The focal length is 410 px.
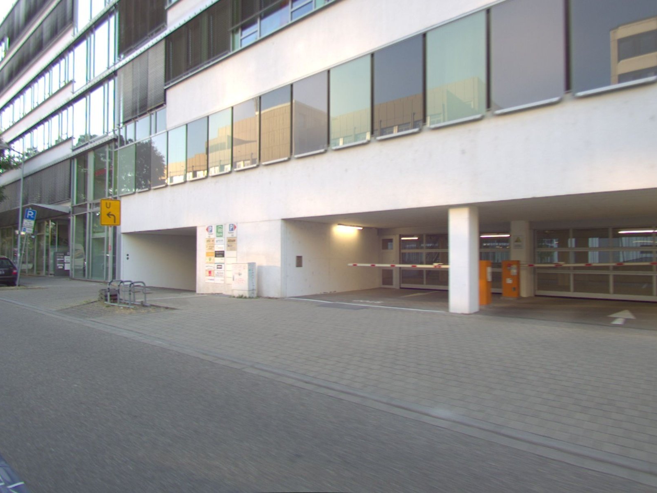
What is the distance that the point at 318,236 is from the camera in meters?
13.6

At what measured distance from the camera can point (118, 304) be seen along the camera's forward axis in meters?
11.2

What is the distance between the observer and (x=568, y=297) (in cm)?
1244

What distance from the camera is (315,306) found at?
33.6ft

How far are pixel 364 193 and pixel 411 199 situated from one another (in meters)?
1.31

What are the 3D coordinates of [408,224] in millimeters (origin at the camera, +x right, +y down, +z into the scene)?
(2780, -754, 14410)

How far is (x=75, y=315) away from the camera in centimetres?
929

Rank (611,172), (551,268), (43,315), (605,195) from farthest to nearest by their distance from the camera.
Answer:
(551,268) → (43,315) → (605,195) → (611,172)

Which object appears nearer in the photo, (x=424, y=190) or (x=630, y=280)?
(x=424, y=190)

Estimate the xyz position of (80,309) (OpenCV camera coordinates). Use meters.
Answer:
(-6.48, 1.59, 10.36)

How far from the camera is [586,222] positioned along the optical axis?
1220 cm

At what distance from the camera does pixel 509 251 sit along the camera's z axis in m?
13.6

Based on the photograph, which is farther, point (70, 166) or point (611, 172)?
point (70, 166)

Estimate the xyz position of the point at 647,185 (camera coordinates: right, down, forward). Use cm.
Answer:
(528, -98, 709)

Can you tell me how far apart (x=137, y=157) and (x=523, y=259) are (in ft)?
56.9

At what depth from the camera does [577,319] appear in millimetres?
7893

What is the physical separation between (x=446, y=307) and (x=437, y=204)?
2.33 meters

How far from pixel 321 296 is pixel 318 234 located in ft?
6.58

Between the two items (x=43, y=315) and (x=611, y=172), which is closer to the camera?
(x=611, y=172)

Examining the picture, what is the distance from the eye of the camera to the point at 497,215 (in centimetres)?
1165

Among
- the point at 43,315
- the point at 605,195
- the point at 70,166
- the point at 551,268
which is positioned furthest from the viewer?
the point at 70,166

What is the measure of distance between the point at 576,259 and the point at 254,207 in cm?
976

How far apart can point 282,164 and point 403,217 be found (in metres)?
3.90
